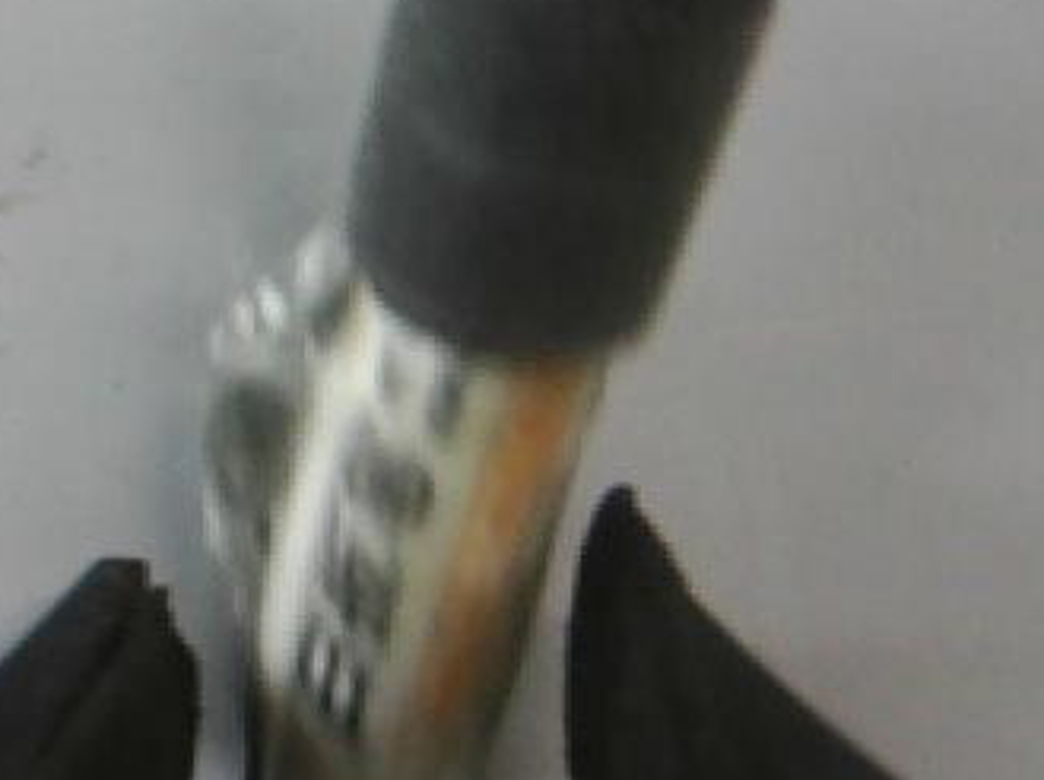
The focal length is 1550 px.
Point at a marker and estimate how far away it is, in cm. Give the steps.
Pixel: (407, 391)
Edges: (255, 293), (590, 422)
Apparent span = sqrt((590 - 255)^2 + (422 - 293)^2) = 359 px
True span ≈ 2.5 cm
Distance from the camera = focal length * true span / apparent span = 1550 * 2.5 / 359 = 10.8 cm
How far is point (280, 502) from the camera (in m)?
0.108
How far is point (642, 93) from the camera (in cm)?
8.8
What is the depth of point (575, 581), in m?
0.125
